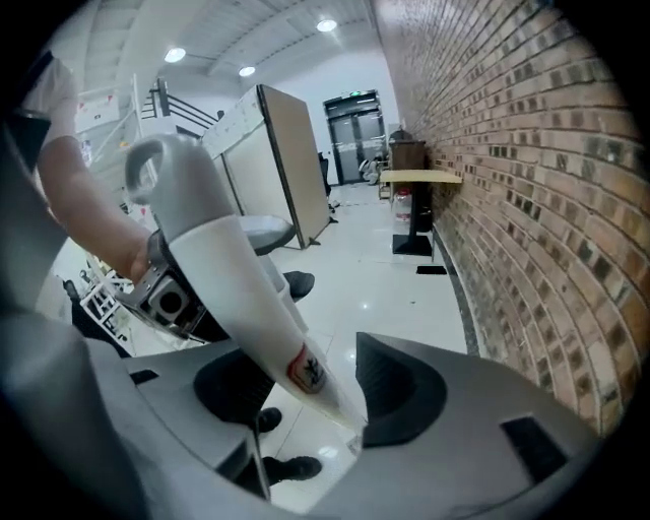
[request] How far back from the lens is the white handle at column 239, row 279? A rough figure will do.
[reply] About 6 cm.
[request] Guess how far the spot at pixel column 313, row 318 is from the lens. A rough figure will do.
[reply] About 99 cm.
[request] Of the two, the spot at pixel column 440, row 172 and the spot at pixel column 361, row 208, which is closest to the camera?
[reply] The spot at pixel column 440, row 172.
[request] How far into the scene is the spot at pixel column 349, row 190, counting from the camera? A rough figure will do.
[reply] About 433 cm.
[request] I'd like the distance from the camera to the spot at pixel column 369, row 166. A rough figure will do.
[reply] About 436 cm.
